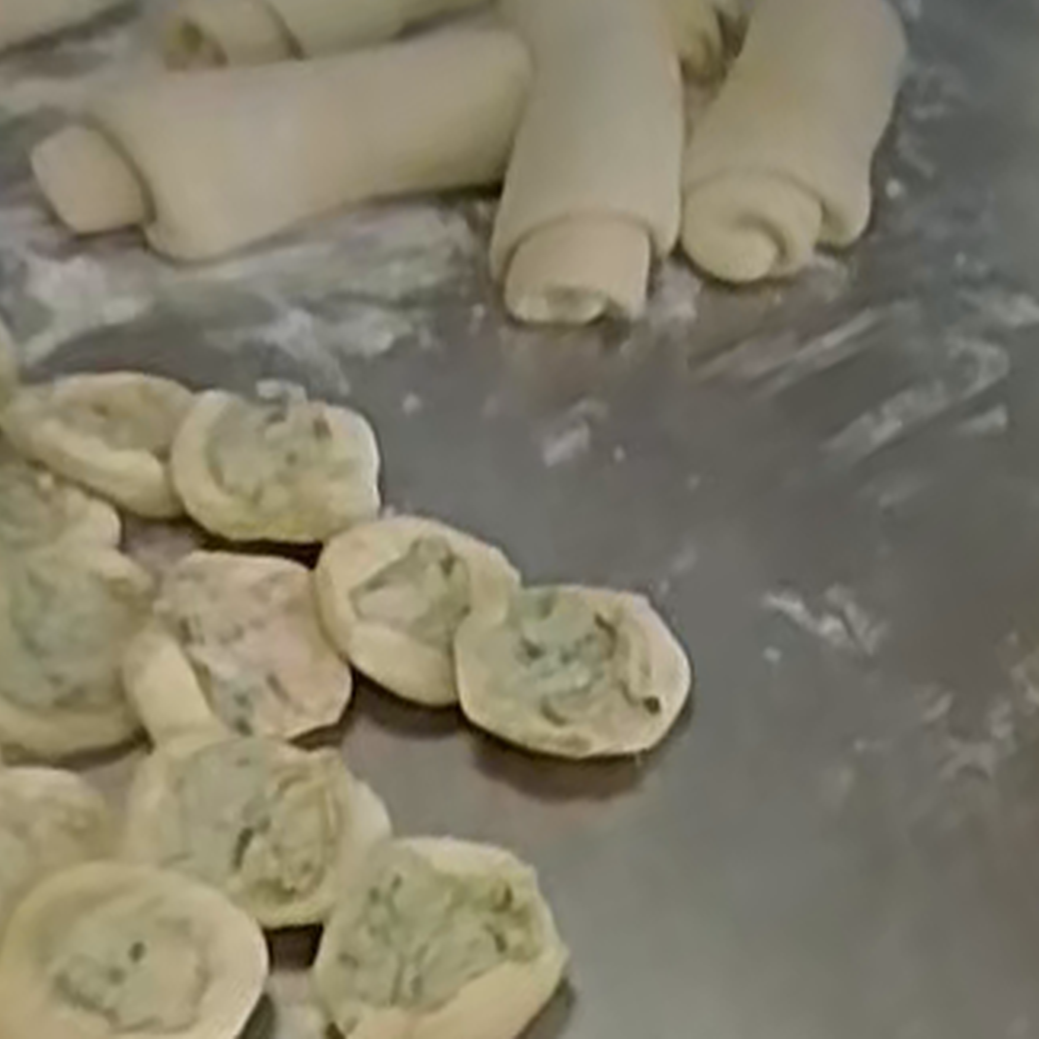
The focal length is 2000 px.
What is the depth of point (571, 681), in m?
0.51
